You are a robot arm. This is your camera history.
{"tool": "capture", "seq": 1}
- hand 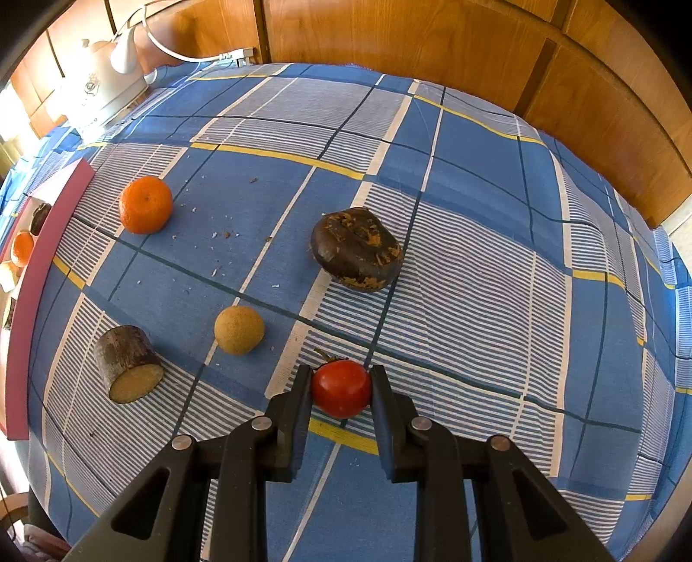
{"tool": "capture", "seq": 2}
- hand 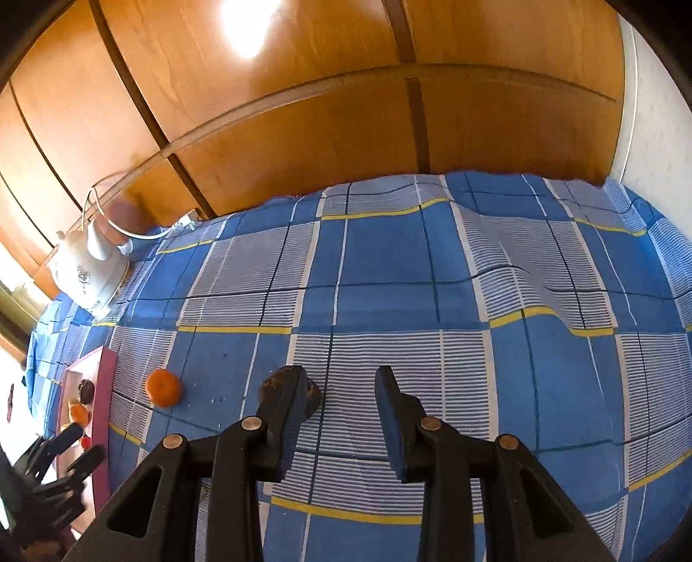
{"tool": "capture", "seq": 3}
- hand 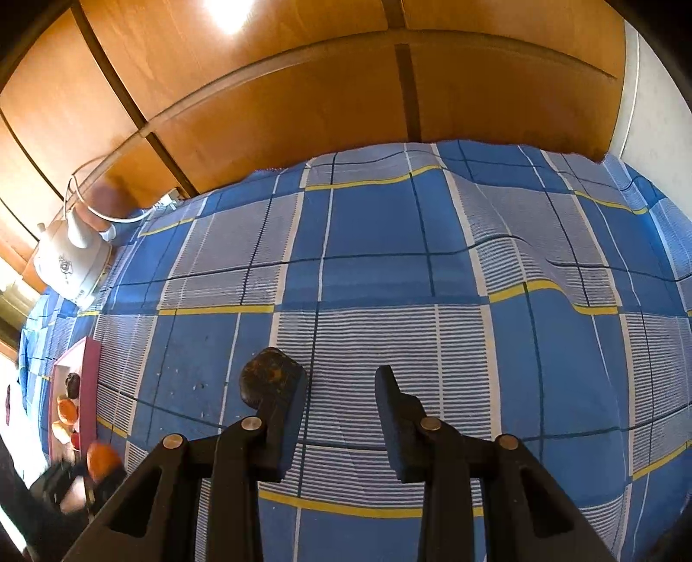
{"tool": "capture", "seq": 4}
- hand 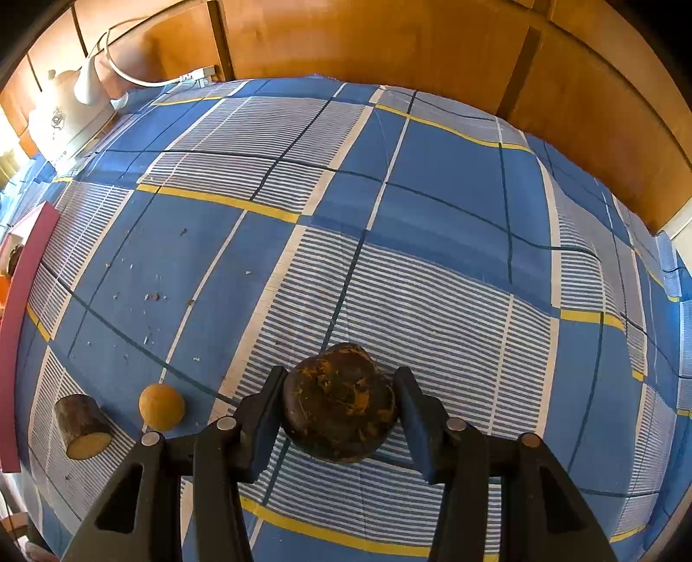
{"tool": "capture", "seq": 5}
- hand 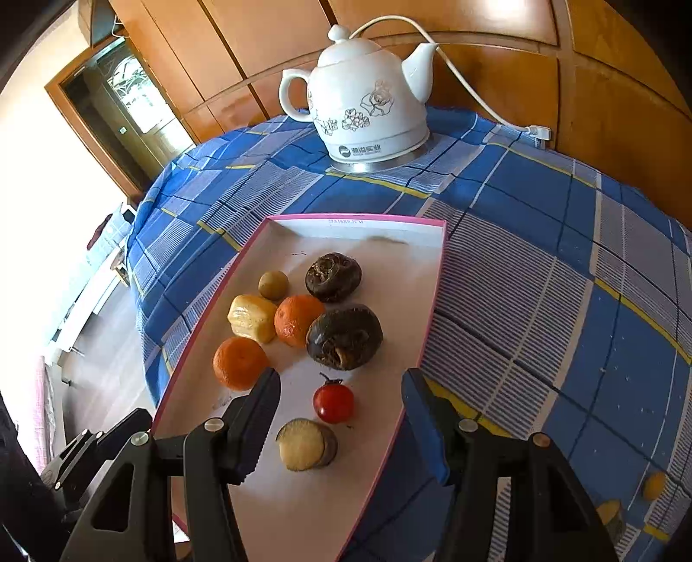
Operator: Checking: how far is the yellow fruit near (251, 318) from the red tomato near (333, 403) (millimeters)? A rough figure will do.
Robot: 97 millimeters.
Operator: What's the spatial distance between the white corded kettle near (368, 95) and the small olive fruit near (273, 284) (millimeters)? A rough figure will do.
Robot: 225 millimeters.
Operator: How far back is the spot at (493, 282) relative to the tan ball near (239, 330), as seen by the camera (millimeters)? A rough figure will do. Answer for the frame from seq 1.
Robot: 33 millimeters.
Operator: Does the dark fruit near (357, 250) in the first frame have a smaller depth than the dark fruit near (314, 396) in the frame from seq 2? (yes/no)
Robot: Yes.
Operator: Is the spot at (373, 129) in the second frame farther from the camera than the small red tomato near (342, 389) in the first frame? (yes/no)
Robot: Yes.
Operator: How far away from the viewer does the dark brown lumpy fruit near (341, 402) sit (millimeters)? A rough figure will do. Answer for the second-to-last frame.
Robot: 95 millimeters.
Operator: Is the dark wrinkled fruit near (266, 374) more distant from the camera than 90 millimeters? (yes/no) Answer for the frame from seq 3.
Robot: Yes.
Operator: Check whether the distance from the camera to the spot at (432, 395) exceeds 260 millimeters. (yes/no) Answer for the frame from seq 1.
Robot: No.
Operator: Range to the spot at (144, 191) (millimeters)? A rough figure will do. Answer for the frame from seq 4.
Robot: 165 millimeters.
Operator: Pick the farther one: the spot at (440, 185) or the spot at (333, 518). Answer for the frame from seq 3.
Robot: The spot at (440, 185).
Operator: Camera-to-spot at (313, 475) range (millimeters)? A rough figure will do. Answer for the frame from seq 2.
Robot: 168 millimeters.
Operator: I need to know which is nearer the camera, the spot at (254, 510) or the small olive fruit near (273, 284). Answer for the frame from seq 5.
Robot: The spot at (254, 510).
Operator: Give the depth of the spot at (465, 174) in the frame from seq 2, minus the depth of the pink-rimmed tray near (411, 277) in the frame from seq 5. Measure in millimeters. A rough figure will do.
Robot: 118 millimeters.
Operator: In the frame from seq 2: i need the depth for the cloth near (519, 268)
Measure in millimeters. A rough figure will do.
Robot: 192 millimeters.
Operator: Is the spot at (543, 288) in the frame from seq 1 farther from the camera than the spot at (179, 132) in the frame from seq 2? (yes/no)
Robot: No.
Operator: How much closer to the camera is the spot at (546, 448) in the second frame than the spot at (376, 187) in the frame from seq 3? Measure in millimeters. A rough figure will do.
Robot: 146 millimeters.
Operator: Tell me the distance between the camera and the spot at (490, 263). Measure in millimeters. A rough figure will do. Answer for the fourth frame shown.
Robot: 143 millimeters.
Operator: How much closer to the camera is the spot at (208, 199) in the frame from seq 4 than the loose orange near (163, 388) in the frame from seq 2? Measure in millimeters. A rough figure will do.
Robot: 55 millimeters.
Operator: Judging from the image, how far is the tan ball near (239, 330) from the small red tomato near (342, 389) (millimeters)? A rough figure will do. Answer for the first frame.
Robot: 52 millimeters.
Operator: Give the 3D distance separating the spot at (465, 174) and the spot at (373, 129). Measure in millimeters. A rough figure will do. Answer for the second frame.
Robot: 145 millimeters.
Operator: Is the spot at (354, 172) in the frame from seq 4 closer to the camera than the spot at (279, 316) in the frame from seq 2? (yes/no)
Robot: Yes.
